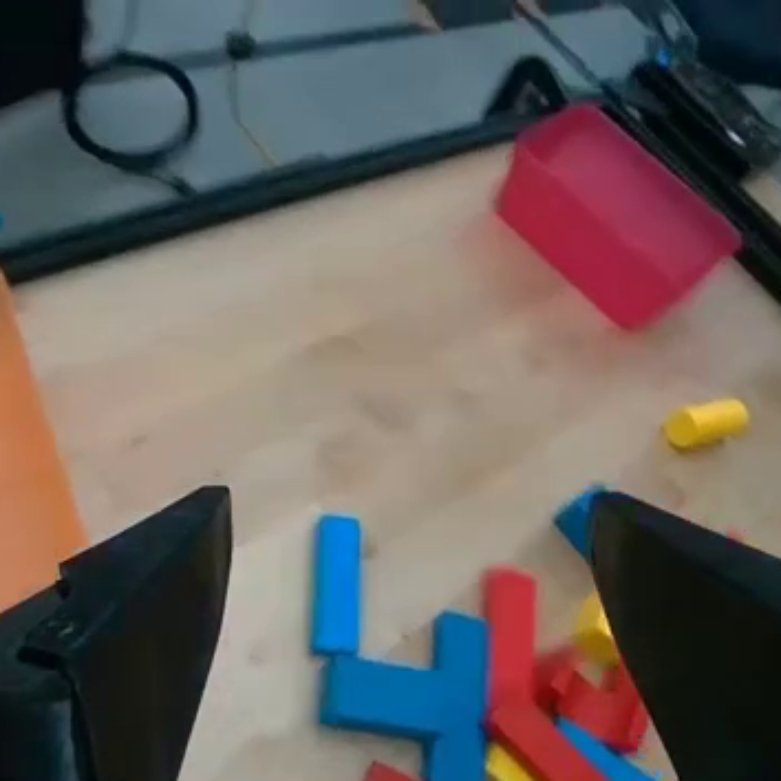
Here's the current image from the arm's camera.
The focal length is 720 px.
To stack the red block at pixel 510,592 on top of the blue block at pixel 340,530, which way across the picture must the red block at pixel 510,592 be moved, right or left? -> Left.
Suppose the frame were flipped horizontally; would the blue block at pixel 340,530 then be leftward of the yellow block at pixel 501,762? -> No.
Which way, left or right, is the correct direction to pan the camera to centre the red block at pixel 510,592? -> Right.
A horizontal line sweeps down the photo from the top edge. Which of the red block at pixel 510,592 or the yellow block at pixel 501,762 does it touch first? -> The red block.
